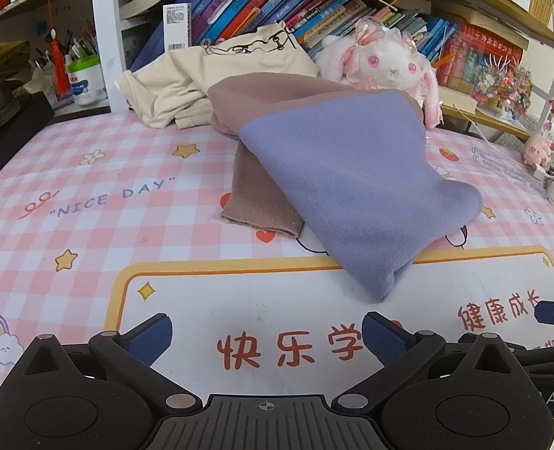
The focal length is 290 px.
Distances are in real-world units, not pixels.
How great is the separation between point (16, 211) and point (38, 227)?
71 millimetres

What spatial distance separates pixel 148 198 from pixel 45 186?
172 millimetres

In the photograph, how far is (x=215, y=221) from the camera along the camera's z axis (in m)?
0.265

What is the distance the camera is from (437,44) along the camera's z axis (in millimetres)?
449

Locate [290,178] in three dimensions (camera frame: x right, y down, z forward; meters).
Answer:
(0.011, -0.039, 0.245)

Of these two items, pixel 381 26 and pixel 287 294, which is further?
pixel 381 26

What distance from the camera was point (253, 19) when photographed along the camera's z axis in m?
0.433

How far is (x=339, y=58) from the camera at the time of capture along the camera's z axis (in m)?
0.388

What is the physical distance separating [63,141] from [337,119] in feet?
1.405

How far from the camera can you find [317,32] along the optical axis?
18.02 inches

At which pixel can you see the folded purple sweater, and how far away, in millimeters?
(349,178), 250 millimeters

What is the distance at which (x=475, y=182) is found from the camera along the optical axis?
363 mm

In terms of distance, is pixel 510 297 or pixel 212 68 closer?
pixel 510 297

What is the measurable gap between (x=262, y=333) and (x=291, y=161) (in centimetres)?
14.2

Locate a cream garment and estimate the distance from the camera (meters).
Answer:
(204, 75), 0.406 meters

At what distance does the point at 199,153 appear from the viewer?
0.349 metres

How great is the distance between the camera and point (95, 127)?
1.343 ft

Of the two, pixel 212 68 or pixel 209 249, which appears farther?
pixel 212 68

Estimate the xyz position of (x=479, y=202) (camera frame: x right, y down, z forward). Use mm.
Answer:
(224, -29, 270)
